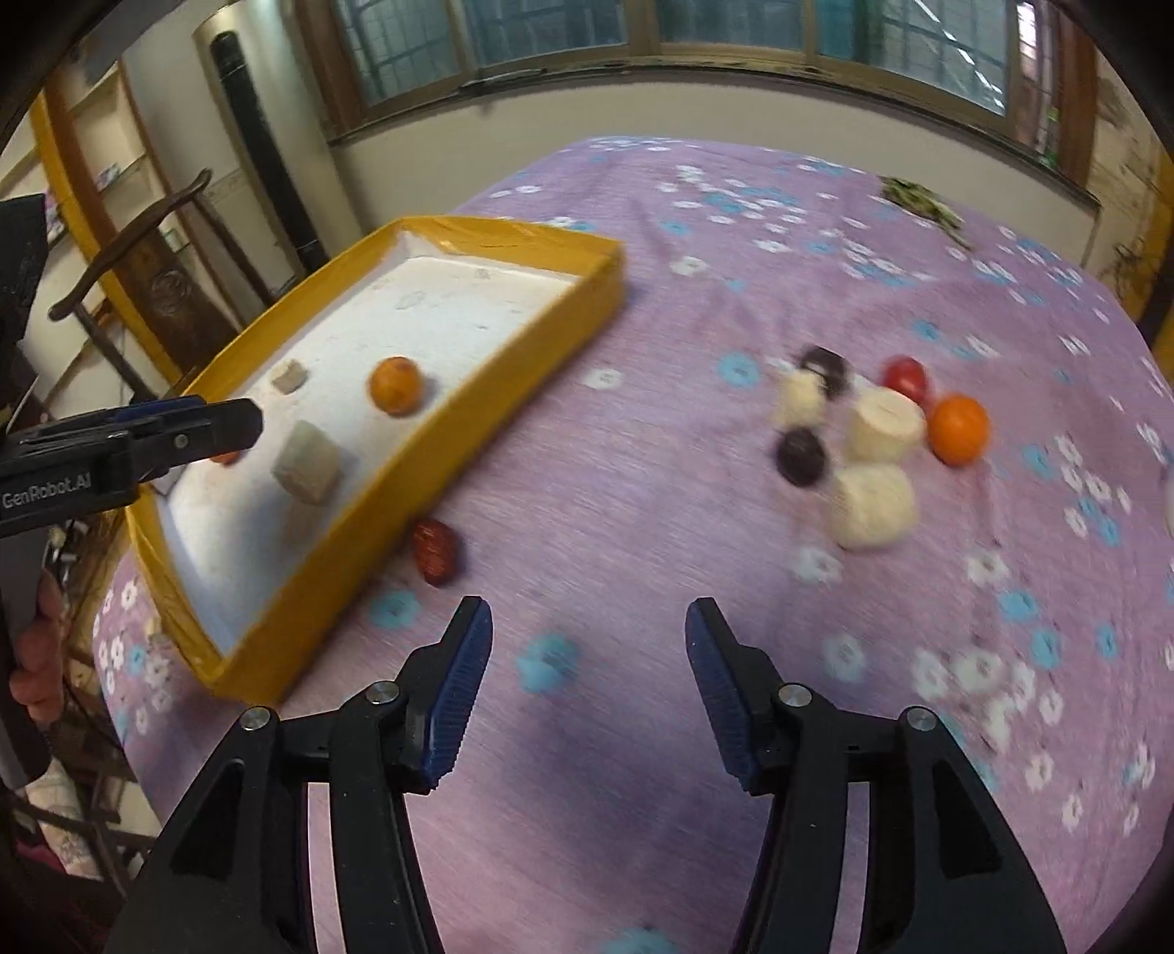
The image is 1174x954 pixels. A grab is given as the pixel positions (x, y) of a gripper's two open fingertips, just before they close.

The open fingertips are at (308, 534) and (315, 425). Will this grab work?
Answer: Yes

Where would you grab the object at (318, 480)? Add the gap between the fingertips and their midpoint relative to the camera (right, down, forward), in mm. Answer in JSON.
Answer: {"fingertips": [[273, 515], [354, 429]], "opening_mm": 65, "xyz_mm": [-143, -9, 208]}

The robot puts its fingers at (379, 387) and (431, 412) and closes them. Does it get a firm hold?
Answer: Yes

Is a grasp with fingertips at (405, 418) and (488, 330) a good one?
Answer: No

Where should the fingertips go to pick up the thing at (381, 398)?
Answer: [[362, 424], [443, 372]]

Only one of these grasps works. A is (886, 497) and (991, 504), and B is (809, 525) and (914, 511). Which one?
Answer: B

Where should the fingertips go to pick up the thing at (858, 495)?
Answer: [[804, 528], [917, 508]]

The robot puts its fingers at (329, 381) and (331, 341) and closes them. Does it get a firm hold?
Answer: No

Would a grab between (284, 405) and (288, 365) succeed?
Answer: Yes

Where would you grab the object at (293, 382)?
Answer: [[287, 401], [303, 360]]

